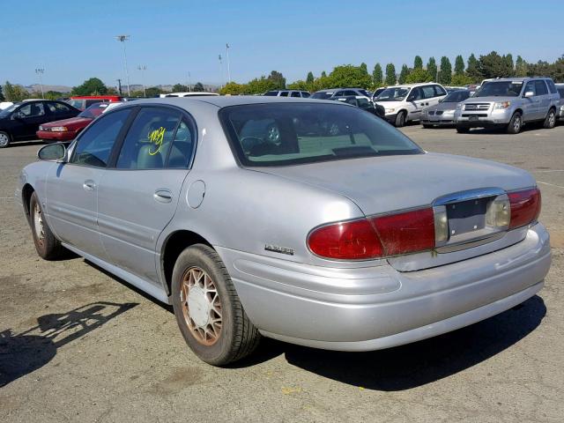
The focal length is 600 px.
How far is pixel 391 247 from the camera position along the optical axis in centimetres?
284

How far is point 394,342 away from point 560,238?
3.91 m

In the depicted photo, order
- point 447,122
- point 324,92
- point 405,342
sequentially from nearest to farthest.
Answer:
point 405,342, point 447,122, point 324,92

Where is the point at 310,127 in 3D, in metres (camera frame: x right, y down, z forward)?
(0.19, -0.55, 3.92)

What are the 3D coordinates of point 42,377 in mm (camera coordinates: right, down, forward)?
(-1363, 947, 3441)

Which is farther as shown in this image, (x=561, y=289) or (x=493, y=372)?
(x=561, y=289)

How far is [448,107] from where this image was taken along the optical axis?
21828 mm

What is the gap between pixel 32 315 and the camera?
4.39 meters

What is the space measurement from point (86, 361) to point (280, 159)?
1.67 metres

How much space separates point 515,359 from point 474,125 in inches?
652

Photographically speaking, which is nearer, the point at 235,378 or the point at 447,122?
the point at 235,378

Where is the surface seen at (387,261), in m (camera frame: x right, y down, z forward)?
(0.50, 0.23, 2.85)

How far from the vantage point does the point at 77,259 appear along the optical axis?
5875 millimetres

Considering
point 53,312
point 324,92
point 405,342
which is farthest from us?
point 324,92

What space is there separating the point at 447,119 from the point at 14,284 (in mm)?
18879

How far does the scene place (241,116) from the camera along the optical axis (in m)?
3.79

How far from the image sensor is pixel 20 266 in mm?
5695

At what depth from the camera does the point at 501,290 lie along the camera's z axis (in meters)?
3.19

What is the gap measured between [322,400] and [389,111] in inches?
846

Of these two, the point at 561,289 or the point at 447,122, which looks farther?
the point at 447,122

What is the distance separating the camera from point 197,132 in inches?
145

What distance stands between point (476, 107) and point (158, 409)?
17.7 meters

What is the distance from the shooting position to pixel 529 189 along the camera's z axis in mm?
3492
